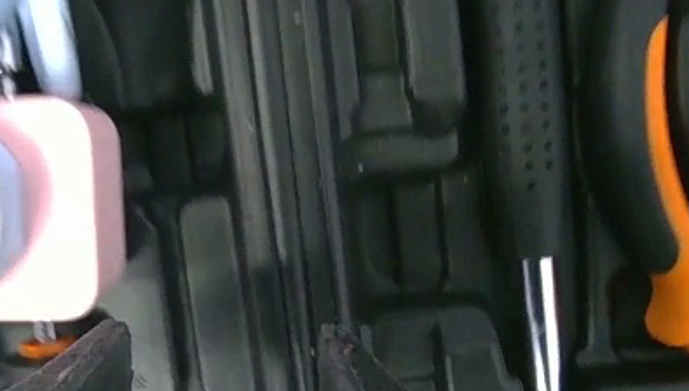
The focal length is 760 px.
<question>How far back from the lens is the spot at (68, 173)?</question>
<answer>5.9 in</answer>
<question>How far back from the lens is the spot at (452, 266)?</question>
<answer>7.9 in</answer>
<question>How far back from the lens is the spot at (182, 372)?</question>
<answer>7.6 in</answer>
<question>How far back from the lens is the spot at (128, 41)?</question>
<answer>7.3 in</answer>
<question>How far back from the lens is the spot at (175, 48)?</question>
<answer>7.4 in</answer>
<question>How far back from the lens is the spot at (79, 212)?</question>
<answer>6.0 in</answer>
